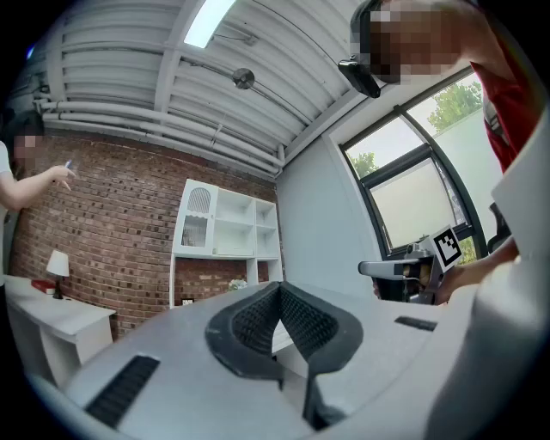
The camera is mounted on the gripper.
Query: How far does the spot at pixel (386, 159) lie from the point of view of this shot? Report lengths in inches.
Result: About 46.3 in.
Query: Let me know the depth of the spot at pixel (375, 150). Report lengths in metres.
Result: About 1.288 m.
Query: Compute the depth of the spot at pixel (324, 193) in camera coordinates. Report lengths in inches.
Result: About 57.1 in.
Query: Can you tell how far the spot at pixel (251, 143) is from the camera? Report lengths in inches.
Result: About 71.9 in.
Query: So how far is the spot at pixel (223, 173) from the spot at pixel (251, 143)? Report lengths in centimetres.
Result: About 64.4 cm.
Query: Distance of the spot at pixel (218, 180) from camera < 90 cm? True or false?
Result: False.
